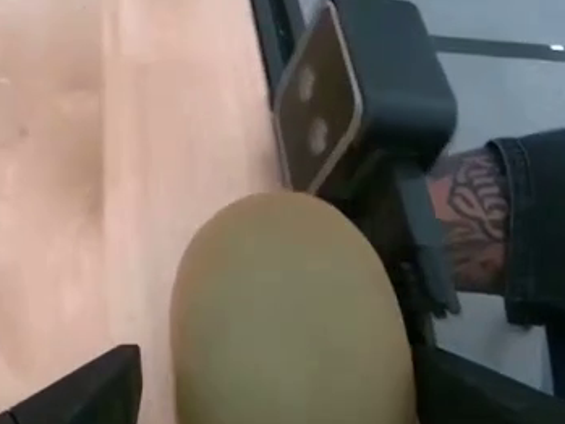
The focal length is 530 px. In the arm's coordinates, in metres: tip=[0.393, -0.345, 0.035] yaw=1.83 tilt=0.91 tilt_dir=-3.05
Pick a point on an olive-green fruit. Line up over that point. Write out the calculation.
Olive-green fruit: at (295, 374)
Where the gripper would land: (281, 373)
Offset right in the image ≈ -0.002 m
Offset up in the image ≈ -0.006 m
Image right, in the arm's axes = (cos(yaw), sin(yaw)) = (cos(1.83), sin(1.83)) = (-0.256, 0.967)
Image up, in the arm's axes = (-sin(yaw), cos(yaw)) = (-0.967, -0.256)
Move = offset right × image right + offset up × image up = -0.002 × (-0.256, 0.967) + (-0.006) × (-0.967, -0.256) = (0.006, 0.000) m
Goal = tip + move = (0.393, -0.345) + (0.006, 0.000) = (0.399, -0.345) m
Distance to move = √(0.006² + 0.000²) = 0.006 m
Lined up to begin with (within 0.02 m)? 0.006 < 0.02, so yes
